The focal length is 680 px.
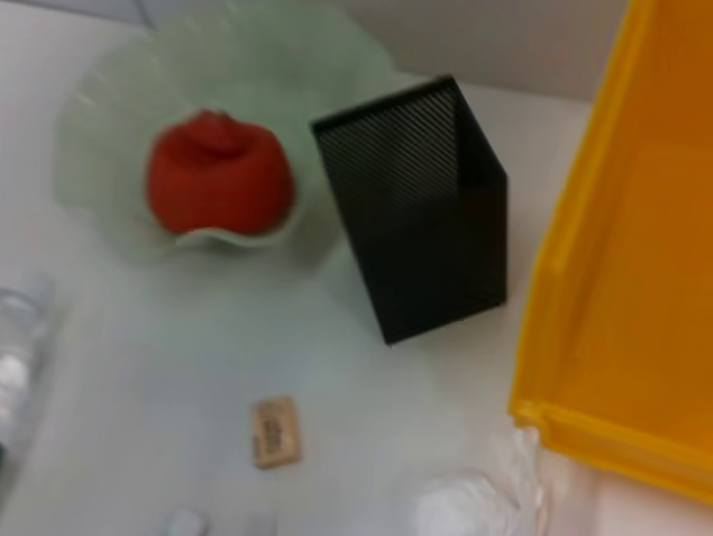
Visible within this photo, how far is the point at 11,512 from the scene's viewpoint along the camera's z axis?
356mm

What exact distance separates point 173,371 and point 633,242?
26.6 centimetres

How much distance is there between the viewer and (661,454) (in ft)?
0.821

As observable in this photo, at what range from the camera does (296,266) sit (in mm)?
412

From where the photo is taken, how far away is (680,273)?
0.361 m

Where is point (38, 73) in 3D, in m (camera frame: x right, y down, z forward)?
(-0.262, -0.160, 0.569)

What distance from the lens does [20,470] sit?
0.369 m

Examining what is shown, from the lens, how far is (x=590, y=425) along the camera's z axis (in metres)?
0.262

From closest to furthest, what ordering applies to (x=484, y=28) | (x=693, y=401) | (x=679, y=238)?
(x=693, y=401) → (x=679, y=238) → (x=484, y=28)

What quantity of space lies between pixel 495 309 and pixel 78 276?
264 mm

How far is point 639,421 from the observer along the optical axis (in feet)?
1.058

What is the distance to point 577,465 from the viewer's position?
12.49 inches

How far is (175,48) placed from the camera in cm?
48.2

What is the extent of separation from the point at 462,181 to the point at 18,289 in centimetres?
25.5

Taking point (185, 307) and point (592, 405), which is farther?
point (185, 307)

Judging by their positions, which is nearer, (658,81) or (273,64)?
(658,81)

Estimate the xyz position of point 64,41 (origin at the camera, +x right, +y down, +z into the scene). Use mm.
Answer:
(-249, -193, 588)

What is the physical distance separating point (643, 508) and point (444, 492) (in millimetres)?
88

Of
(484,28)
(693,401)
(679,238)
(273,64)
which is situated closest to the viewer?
(693,401)

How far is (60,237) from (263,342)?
0.578ft

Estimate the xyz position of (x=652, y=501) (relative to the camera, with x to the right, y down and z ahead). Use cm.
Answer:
(13.2, 10.4, 30.4)

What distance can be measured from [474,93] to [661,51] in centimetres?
13.4
